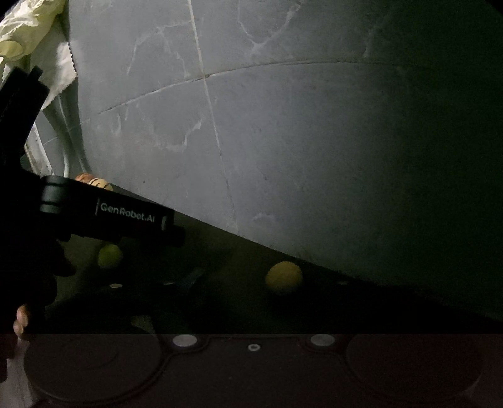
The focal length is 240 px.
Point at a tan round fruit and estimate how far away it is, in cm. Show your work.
Pixel: (283, 278)
Endpoints: (266, 285), (302, 271)
Size in pixels = √((302 − 266)² + (285 − 271)²) = 39 px
Actual size ≈ 2.6 cm
Depth = focal length × actual size / size in pixels = 240 × 2.6 / 39 = 16.0 cm
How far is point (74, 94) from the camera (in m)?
0.328
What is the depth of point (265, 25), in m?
0.102
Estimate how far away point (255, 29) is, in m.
0.107
